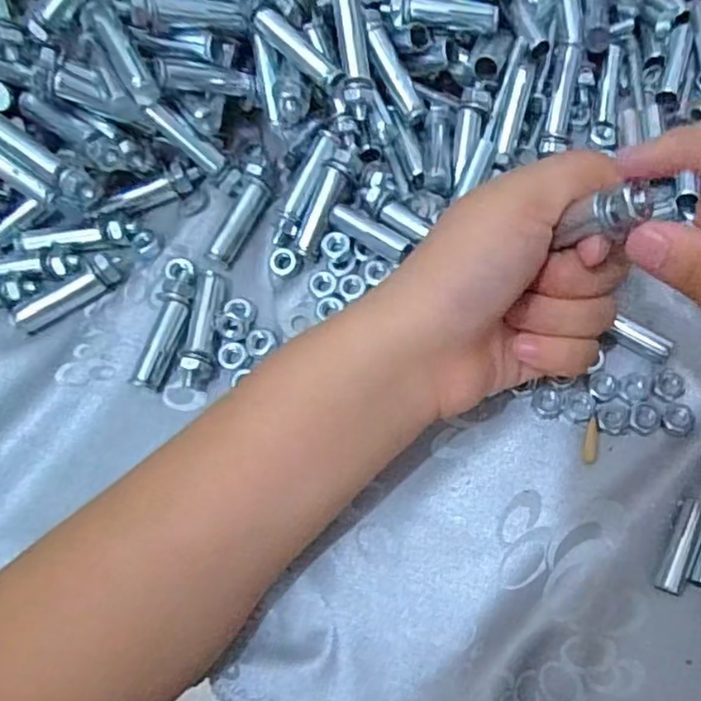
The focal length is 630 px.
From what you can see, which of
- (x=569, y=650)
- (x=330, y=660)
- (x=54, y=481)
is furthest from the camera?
(x=54, y=481)

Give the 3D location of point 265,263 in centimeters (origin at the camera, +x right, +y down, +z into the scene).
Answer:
(-3.7, -3.9, 31.7)

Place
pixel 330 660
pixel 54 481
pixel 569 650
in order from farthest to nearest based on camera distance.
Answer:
pixel 54 481, pixel 330 660, pixel 569 650

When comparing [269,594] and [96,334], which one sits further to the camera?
[96,334]

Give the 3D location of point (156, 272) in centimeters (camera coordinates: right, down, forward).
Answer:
(-8.7, -3.4, 32.3)

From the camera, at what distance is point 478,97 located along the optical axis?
308 mm

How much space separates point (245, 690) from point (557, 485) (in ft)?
0.52

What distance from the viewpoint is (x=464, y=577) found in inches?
9.75

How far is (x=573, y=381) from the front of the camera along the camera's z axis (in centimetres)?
27.0

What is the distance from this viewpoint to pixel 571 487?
0.828ft

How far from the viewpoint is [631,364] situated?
0.881 feet

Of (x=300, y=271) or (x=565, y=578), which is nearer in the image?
(x=565, y=578)

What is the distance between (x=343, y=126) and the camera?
12.54 inches

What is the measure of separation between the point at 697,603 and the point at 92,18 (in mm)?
355

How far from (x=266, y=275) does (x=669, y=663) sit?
0.24 metres

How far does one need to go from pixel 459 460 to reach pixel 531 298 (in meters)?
0.08

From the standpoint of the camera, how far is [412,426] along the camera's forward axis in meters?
0.22

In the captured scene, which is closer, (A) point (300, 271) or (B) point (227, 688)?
(B) point (227, 688)

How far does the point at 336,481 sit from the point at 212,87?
0.684ft

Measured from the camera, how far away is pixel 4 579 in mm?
234

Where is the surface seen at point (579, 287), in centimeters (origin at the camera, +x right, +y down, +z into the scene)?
(8.1, -2.2, 21.6)

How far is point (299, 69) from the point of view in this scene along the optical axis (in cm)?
31.6

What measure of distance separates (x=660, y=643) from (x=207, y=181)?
29.4 cm
